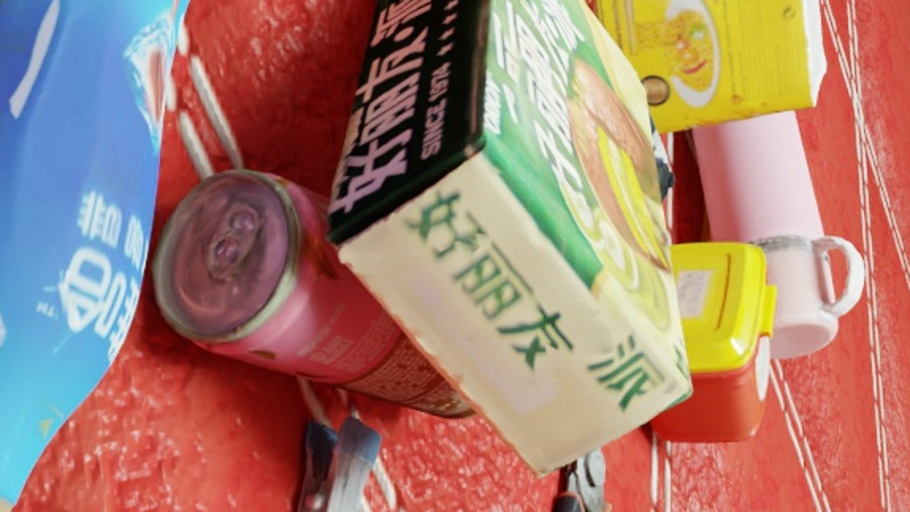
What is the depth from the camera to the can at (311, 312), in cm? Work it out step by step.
Opposite edges: (165, 318), (470, 406)
Actual size parallel to the image plane ≈ 10.9 cm
Apparent size = √((470 − 165)² + (406 − 318)²) = 317 px
Focal length ≈ 1450 px
Depth = focal length × actual size ÷ apparent size = 1450 × 10.9 ÷ 317 = 49.9 cm
